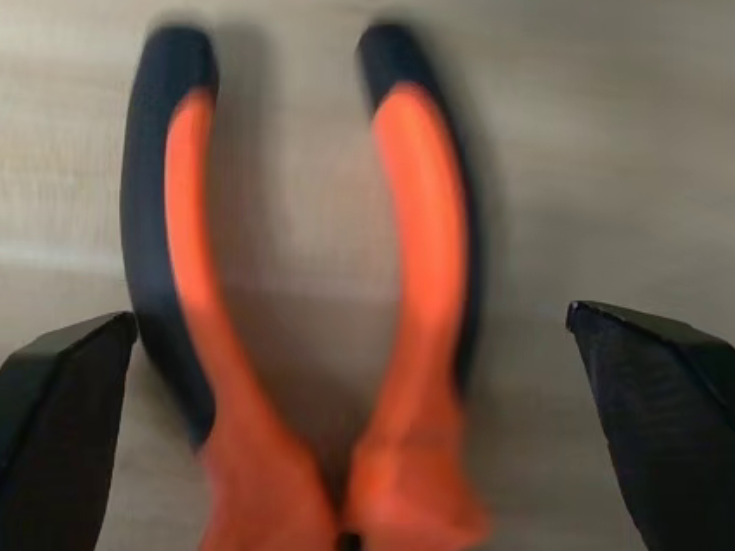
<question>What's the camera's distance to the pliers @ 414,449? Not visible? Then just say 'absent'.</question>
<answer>Roughly 102 millimeters</answer>
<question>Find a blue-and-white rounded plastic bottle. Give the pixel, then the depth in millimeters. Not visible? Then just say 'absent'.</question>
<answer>absent</answer>
